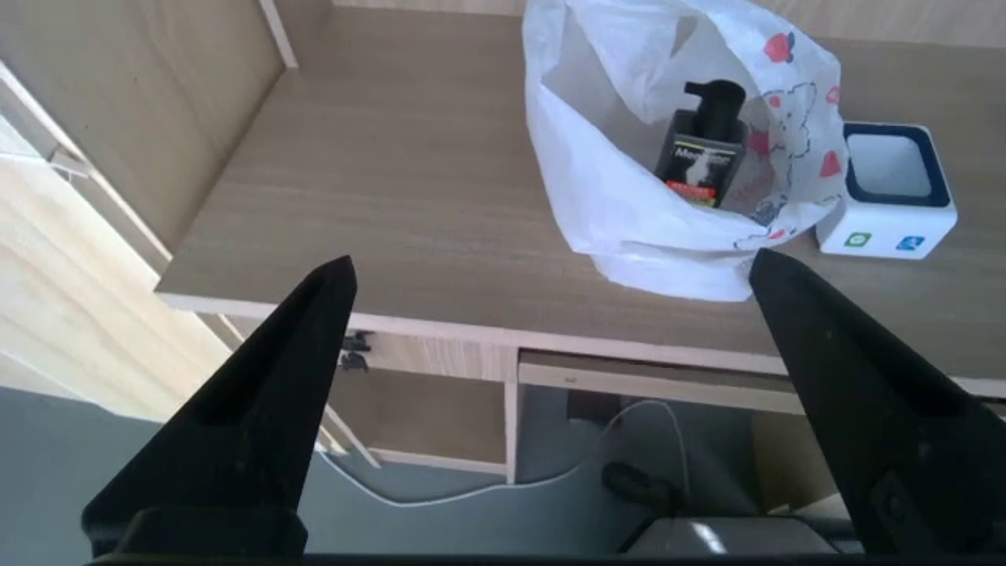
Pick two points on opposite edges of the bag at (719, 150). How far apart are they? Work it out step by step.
Actual size ≈ 25.7 cm
Edges: (535, 150), (848, 150)
Size in the image = 848 - 535 = 313 px
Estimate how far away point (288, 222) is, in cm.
48.8
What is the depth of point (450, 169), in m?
0.529
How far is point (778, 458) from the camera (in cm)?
98.5
